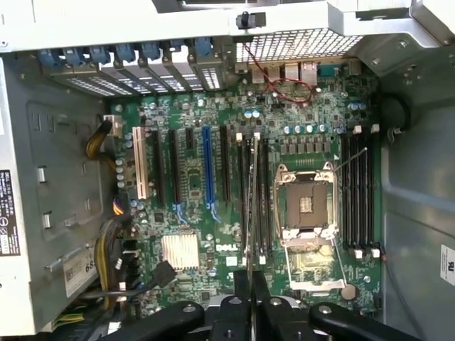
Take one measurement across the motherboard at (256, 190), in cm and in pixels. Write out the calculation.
Physical size ≈ 31.6 cm
Opposite edges: (118, 195), (380, 187)
Size in the image = √((380 - 118)² + (195 - 187)²) = 262 px
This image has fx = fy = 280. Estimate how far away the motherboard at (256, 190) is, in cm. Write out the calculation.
Distance = focal length · physical size / size in the image = 280 · 31.6 / 262 = 33.8 cm
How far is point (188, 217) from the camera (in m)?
0.352
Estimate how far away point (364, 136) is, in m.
0.330
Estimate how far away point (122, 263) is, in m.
0.330
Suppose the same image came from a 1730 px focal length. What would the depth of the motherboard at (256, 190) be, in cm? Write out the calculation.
Distance = focal length · physical size / size in the image = 1730 · 31.6 / 262 = 208.7 cm
